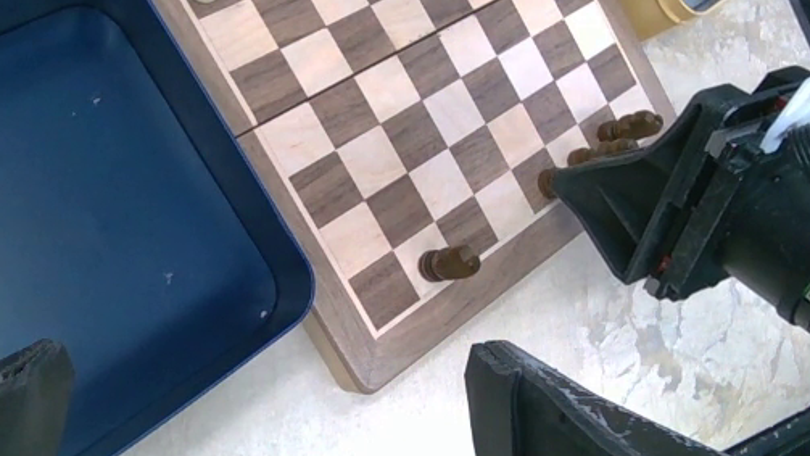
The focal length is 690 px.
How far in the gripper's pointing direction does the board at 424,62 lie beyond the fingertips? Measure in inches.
9.7 inches or so.
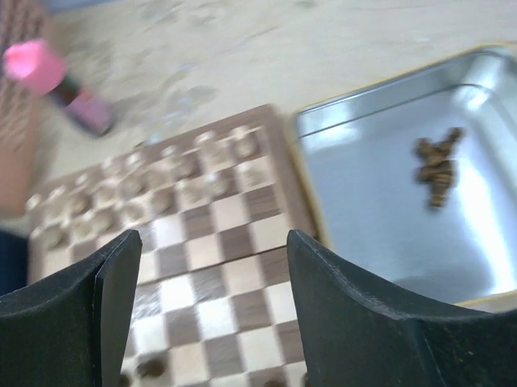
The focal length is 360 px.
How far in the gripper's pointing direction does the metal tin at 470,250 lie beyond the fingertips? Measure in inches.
2.4 inches or so.
